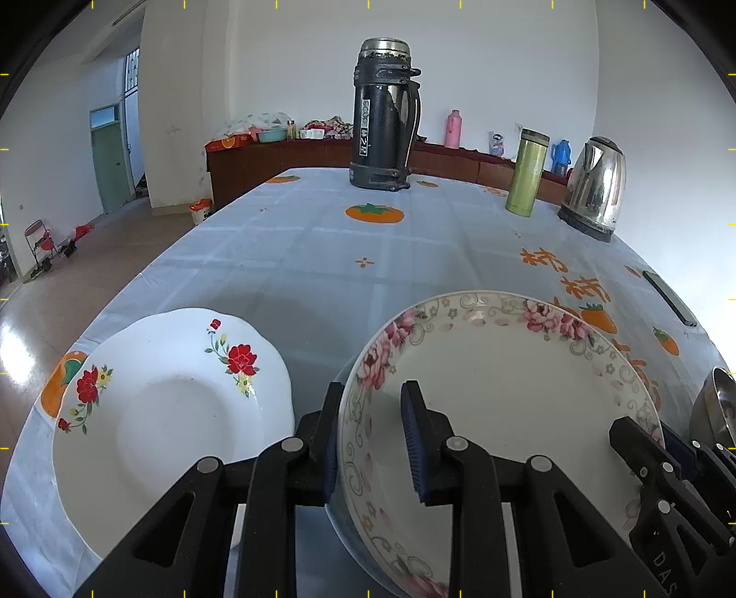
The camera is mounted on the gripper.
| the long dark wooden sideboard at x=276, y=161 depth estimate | 201 centimeters |
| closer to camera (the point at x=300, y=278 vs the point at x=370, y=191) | the point at x=300, y=278 |
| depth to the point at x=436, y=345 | 15 centimeters |
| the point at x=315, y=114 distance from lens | 208 centimeters |
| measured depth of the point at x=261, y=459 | 7 centimeters |
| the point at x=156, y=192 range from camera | 266 centimeters |
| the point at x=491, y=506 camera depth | 5 centimeters |
